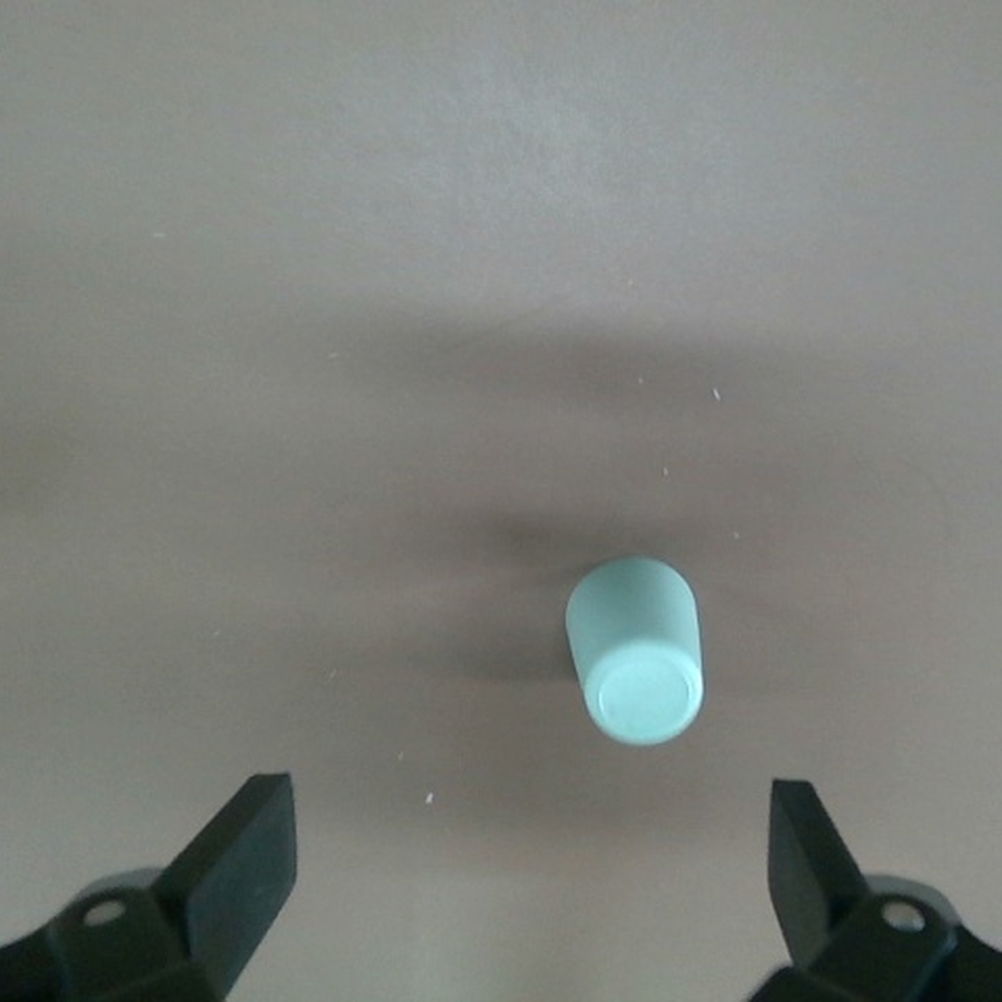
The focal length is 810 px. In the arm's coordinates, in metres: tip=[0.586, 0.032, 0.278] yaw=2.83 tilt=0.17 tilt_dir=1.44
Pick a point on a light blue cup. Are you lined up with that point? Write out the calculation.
Light blue cup: pixel (633, 621)
Where the gripper would land: (552, 469)
Gap right in the image ≈ 0.038 m
Gap up in the image ≈ -0.061 m
Image right, in the arm's axes = (cos(yaw), sin(yaw)) = (cos(2.83), sin(2.83)) = (-0.952, 0.307)
Image up, in the arm's axes = (-sin(yaw), cos(yaw)) = (-0.307, -0.952)
Move = gap right × image right + gap up × image up = 0.038 × (-0.952, 0.307) + (-0.061) × (-0.307, -0.952) = (-0.017, 0.070) m
Target = tip + move = (0.586, 0.032) + (-0.017, 0.070) = (0.569, 0.102) m
Length of the move = √((-0.017)² + 0.070²) = 0.072 m
Lined up (within 0.02 m)? 0.072 ≥ 0.02, so no
